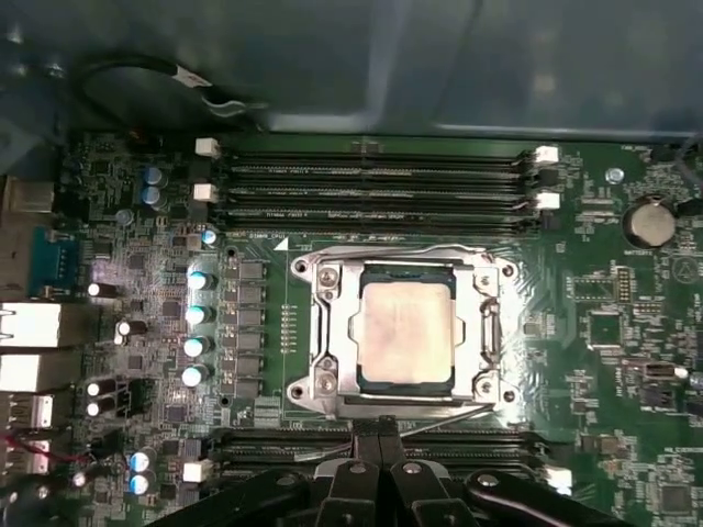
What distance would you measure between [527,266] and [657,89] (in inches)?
3.29

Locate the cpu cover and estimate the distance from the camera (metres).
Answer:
(330, 328), 0.190 metres

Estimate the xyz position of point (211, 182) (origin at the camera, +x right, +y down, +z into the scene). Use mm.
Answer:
(-59, -36, 185)

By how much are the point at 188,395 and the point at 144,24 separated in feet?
0.473

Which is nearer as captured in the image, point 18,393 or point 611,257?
point 18,393

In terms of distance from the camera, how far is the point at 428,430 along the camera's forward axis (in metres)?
0.190

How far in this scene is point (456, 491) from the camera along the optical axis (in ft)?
0.351

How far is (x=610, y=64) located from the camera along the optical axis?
146mm

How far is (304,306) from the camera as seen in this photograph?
0.642ft

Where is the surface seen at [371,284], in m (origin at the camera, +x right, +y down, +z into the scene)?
(0.010, 0.007, 0.190)

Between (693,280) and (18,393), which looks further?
(693,280)

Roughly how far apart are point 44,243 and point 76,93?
2.78 inches

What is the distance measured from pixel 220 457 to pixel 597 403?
0.548 feet

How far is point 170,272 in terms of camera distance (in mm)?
196

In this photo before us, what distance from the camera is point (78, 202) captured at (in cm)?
19.1

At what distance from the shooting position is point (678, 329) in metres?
0.198

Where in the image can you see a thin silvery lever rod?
(453, 421)

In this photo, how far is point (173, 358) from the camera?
0.632 feet
